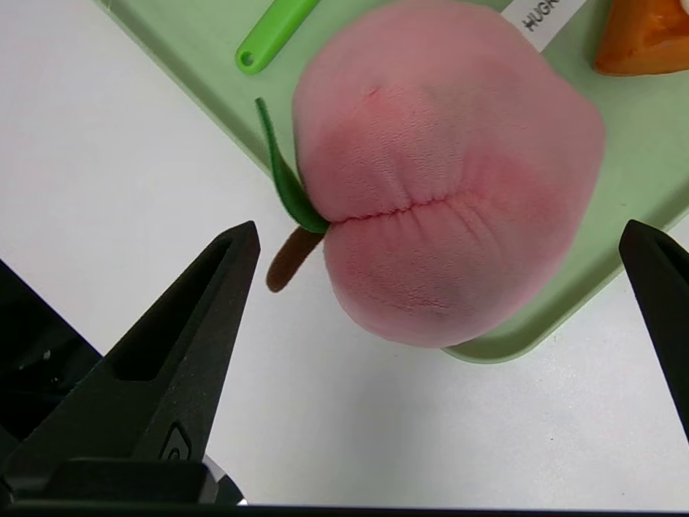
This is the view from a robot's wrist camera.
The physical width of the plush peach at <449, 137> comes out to 0.109 m.
